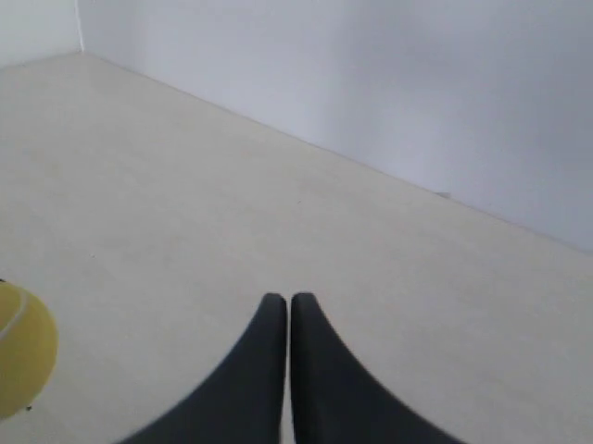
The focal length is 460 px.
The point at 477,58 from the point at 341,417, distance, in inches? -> roughly 20.5 in
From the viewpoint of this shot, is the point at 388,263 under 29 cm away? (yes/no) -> no
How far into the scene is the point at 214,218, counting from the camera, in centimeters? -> roughly 55.1 cm
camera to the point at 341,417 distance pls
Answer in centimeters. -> roughly 6.5 cm
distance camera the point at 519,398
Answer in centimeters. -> roughly 37.2 cm
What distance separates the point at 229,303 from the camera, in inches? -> roughly 17.2 in
